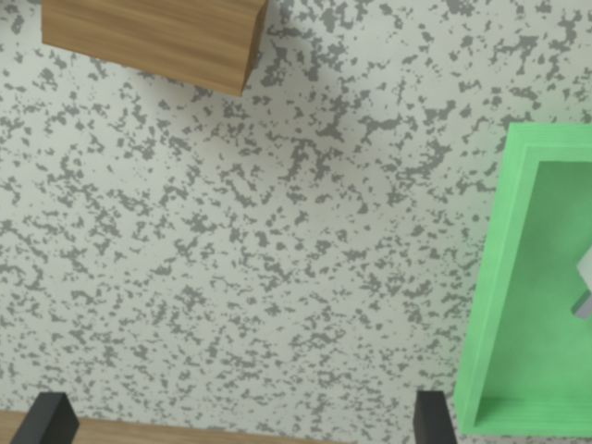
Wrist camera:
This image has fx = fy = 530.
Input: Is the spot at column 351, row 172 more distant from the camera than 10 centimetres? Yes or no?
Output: Yes.
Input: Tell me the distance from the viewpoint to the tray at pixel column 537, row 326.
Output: 24.7 centimetres.
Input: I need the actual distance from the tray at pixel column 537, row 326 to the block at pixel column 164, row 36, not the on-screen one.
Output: 20.6 centimetres.
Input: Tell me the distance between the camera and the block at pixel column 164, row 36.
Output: 15.4 centimetres.
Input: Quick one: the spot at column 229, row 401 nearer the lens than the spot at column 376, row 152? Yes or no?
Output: No.
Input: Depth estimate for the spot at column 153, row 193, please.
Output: 22.6 centimetres.
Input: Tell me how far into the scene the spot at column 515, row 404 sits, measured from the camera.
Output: 27.1 centimetres.
